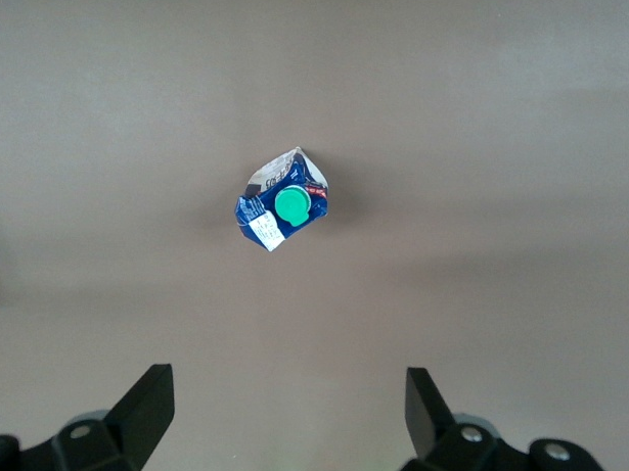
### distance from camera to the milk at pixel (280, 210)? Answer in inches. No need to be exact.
Somewhere near 15 inches.

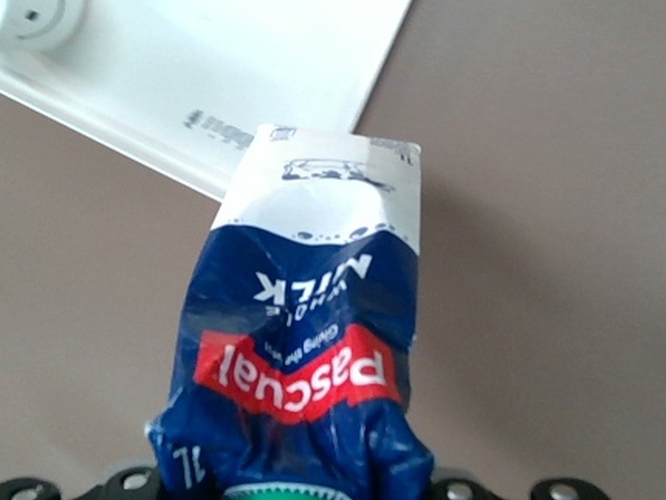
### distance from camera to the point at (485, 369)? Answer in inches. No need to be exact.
Somewhere near 18 inches.

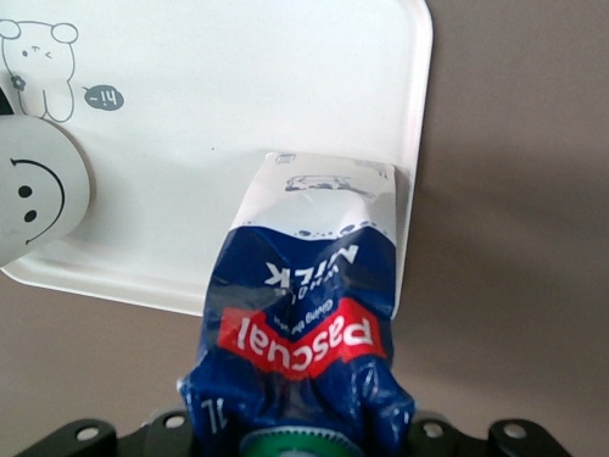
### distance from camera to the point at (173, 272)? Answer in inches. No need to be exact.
Somewhere near 13 inches.

